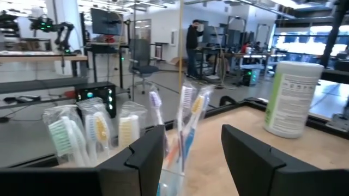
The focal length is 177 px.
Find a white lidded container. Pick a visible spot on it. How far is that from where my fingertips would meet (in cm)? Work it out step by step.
Where the fingertips would meet: at (192, 130), depth ≈ 11.0 cm
White lidded container: at (294, 98), depth ≈ 47.3 cm
Ahead = object depth - fingertip depth = 47.3 - 11.0 = 36.3 cm
Right of the fingertips ≈ 30.9 cm
Down from the fingertips ≈ -2.3 cm
Distance = √(ahead² + right² + down²) = √(36.3² + 30.9² + (-2.3)²) = 47.7 cm
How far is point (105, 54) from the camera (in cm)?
313.9
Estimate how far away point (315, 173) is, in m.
0.04
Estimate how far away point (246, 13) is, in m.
5.27
